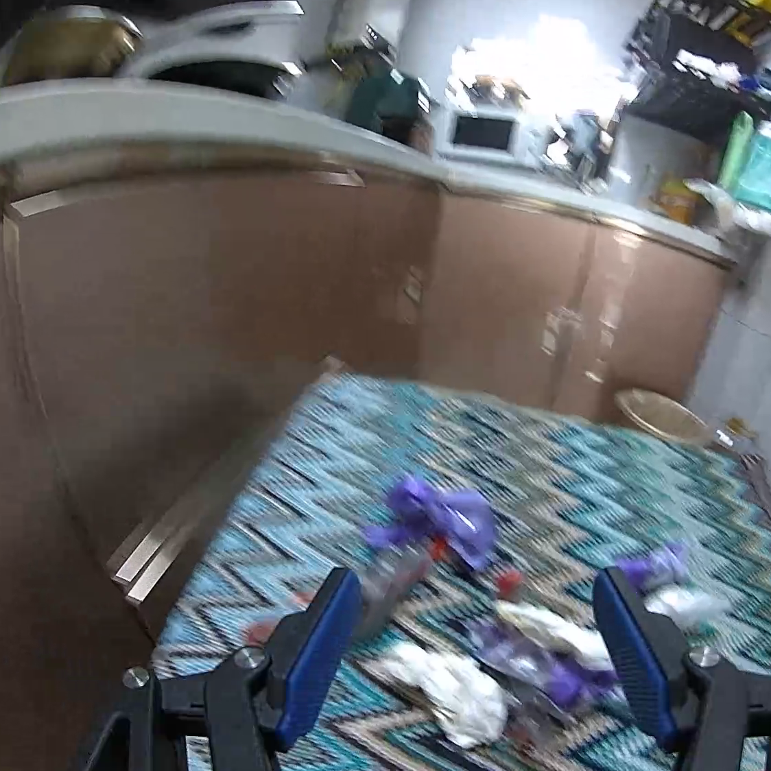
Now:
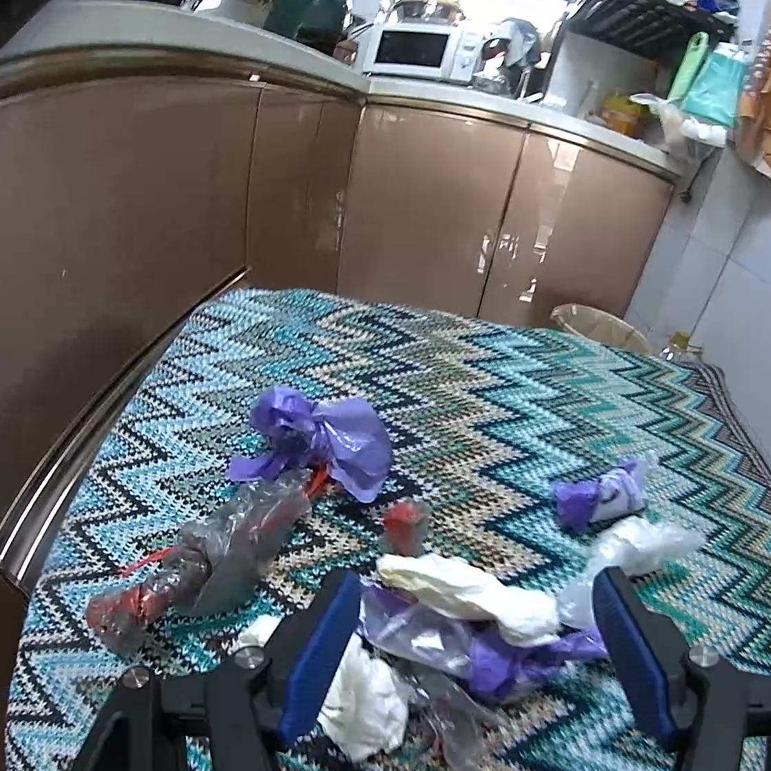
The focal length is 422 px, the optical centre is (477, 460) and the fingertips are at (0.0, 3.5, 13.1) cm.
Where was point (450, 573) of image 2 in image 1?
[544, 616]
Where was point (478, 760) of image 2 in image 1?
[548, 755]
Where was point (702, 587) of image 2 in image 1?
[729, 644]
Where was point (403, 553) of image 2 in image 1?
[512, 602]
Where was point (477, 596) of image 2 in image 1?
[563, 632]
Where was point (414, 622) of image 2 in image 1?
[518, 650]
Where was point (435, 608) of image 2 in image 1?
[533, 640]
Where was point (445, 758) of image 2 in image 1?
[527, 751]
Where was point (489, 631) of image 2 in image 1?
[568, 659]
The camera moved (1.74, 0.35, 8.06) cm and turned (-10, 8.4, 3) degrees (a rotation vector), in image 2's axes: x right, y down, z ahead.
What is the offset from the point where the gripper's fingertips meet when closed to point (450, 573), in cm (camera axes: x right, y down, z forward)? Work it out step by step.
Match in image 1: (544, 616)
Lens distortion: too large to triangulate
Depth ≈ 14.8 cm
Right of the camera = (x − centre x) × depth ÷ focal length = (450 − 477) × 14.8 ÷ 422 = -0.9 cm
Down from the camera = (y − centre y) × depth ÷ focal length = (573 − 460) × 14.8 ÷ 422 = 4.0 cm
From the fingertips = (right, down, depth) − fingertips = (-0.9, 4.0, 14.8) − (0.0, 3.5, 13.1) = (-0.9, 0.5, 1.7) cm
If I closed now, would that point be between the fingertips? no
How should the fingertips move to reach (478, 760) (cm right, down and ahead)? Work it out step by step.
Match in image 1: (548, 755)
Lens distortion: too large to triangulate
Depth ≈ 14.2 cm
Right of the camera ≈ 0.0 cm
Down from the camera ≈ 12.4 cm
From the fingertips = (right, down, depth) − fingertips = (0.0, 12.4, 14.2) − (0.0, 3.5, 13.1) = (0.0, 8.9, 1.1) cm
If I closed now, would that point be between the fingertips? no
